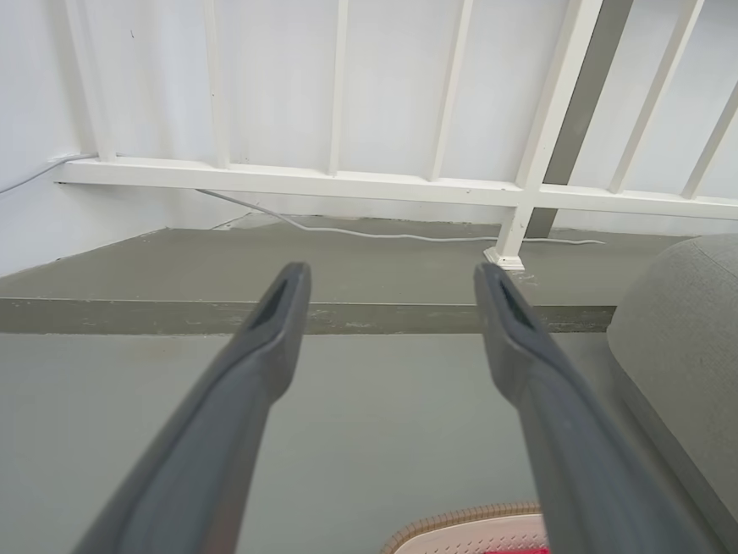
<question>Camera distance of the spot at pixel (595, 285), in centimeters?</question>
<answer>I'd say 87.2 centimeters.</answer>
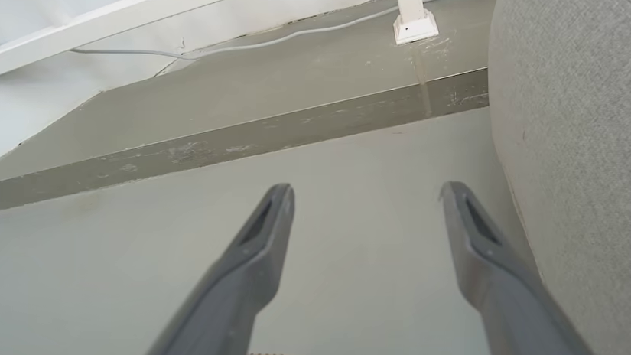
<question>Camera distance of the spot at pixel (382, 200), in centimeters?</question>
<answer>I'd say 51.5 centimeters.</answer>
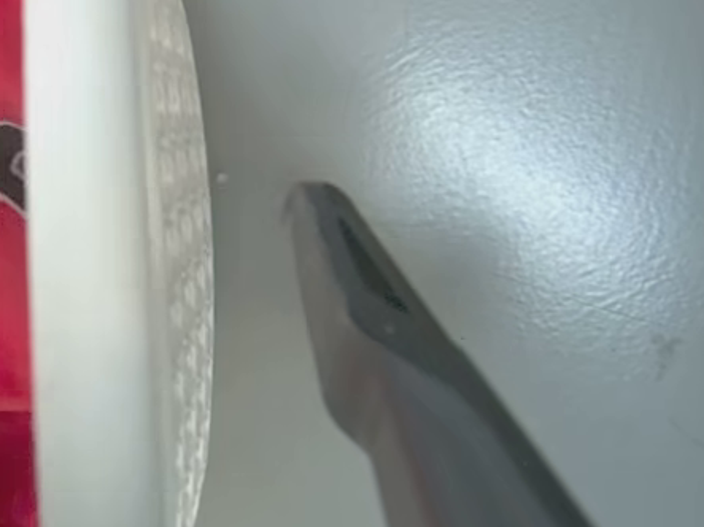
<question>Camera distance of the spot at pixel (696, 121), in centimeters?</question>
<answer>I'd say 20.6 centimeters.</answer>
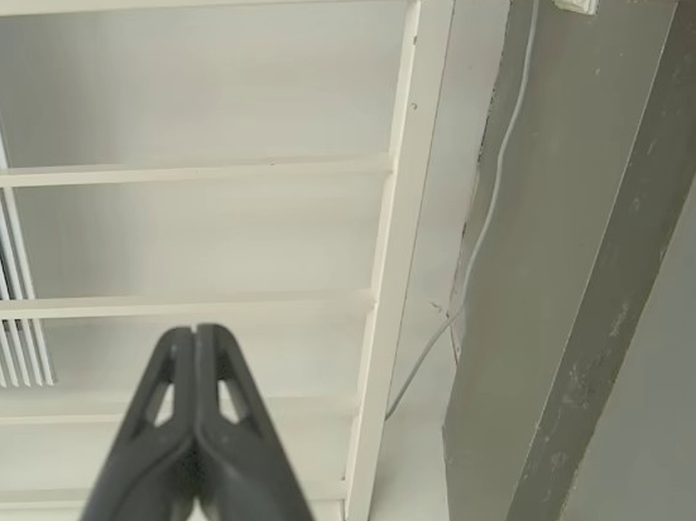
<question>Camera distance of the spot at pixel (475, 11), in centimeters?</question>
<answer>I'd say 94.0 centimeters.</answer>
